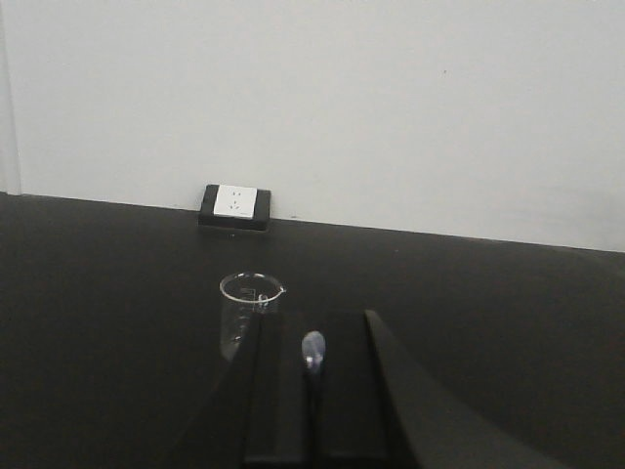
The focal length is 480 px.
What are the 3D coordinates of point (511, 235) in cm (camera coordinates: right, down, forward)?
(47.5, 3.9, 115.1)

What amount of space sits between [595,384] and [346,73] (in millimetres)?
713

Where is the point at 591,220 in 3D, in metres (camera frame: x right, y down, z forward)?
(0.656, 0.001, 1.138)

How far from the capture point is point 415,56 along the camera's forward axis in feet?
3.301

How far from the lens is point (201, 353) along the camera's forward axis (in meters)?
0.617

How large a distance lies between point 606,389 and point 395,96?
66.2 cm

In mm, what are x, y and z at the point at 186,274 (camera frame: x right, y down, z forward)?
(-212, 92, 814)

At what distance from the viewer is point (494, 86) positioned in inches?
40.47

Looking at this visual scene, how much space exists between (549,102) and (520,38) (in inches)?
5.97

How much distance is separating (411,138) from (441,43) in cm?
20.1

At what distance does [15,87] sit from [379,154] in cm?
79.0

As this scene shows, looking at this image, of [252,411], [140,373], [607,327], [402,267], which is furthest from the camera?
[402,267]

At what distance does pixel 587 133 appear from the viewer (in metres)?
1.065

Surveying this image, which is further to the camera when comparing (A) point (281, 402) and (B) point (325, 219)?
(B) point (325, 219)

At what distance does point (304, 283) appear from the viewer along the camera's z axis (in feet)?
2.706

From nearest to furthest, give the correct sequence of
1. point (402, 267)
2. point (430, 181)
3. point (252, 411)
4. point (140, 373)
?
1. point (252, 411)
2. point (140, 373)
3. point (402, 267)
4. point (430, 181)

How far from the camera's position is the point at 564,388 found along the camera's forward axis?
631 mm

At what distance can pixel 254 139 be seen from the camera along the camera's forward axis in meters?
1.065

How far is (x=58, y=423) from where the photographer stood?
486mm

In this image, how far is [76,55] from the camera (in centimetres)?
100.2

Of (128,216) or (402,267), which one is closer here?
(402,267)

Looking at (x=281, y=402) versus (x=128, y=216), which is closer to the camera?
(x=281, y=402)

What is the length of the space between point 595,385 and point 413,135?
1.981 ft
